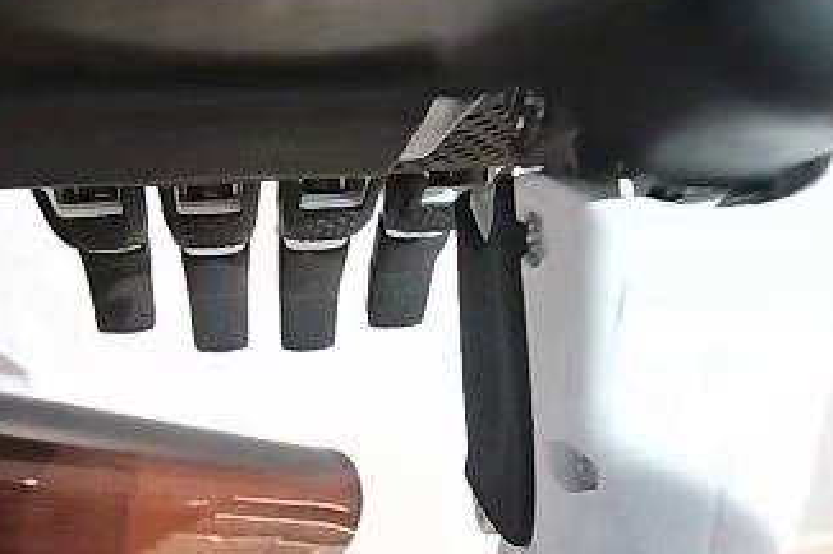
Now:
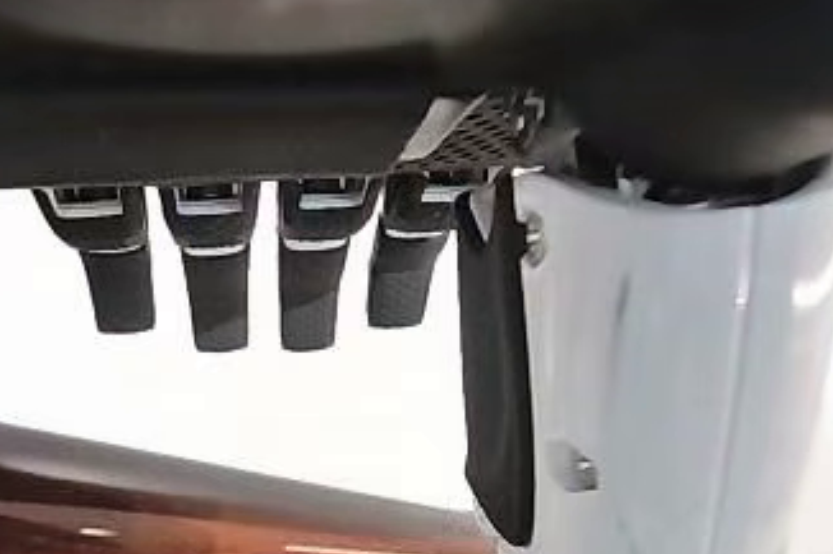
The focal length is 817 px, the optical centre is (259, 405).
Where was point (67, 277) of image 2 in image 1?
hidden
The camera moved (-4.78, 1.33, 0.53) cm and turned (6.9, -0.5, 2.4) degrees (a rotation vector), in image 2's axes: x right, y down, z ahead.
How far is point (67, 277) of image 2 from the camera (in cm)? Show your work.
Match in image 1: hidden, so can't triangulate
Depth by eye ≈ 52.9 cm
